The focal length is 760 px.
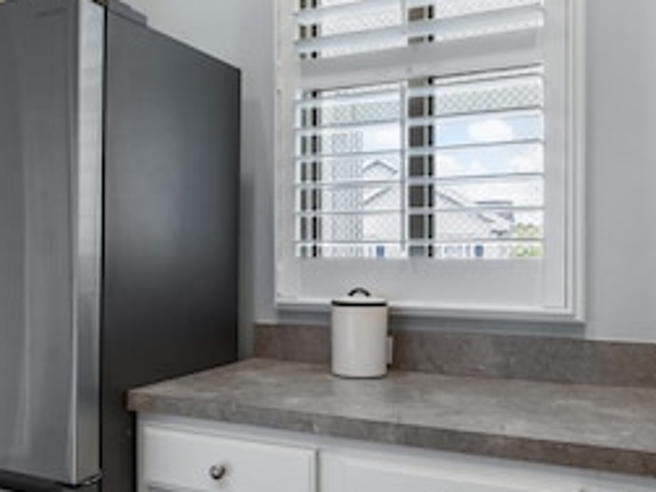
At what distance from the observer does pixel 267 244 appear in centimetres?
217

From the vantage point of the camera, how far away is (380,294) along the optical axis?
2.04 metres

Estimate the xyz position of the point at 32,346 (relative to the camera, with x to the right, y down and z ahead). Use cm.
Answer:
(-61, 21, 147)

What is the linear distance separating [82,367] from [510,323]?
3.40 ft

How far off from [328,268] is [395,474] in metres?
0.80

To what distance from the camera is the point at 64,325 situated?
1.44 meters

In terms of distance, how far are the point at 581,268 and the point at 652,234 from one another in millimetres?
159

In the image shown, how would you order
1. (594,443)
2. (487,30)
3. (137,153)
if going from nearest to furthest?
(594,443) < (137,153) < (487,30)

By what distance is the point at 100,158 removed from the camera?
4.93 ft

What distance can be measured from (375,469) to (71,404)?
0.60m

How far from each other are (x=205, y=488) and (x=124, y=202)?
2.05 ft

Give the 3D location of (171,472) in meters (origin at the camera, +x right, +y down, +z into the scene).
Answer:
(-0.34, 0.49, 1.57)

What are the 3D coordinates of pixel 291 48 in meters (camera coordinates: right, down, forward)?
(-0.12, -0.54, 2.13)

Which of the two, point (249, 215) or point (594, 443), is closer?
point (594, 443)

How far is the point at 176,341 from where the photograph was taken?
1.78 metres

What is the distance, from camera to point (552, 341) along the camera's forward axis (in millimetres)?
1890

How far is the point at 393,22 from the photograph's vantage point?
2.09 m

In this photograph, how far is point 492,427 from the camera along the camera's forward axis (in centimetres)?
136

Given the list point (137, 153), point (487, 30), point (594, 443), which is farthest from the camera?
point (487, 30)

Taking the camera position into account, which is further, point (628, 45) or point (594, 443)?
point (628, 45)

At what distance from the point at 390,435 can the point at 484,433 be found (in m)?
0.16

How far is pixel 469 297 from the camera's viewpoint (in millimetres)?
1963

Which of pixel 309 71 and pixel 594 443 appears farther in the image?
pixel 309 71
